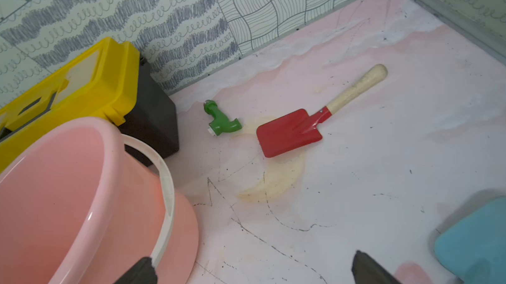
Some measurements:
which direction should the gripper slide sideways so it gets farther from the wooden handle @ (376,74)?
Left
In the camera image, which side of the pink bucket @ (73,213) is the gripper on: left or right?
Right
Would the fingertips overshoot the level of the wooden handle @ (376,74) were the gripper moved 10 centimeters forward along its axis? Yes or no?
No
Does 40 centimeters of forward motion undershoot the pink bucket @ (73,213), in terms of where the gripper's fingertips end up? Yes or no?
No
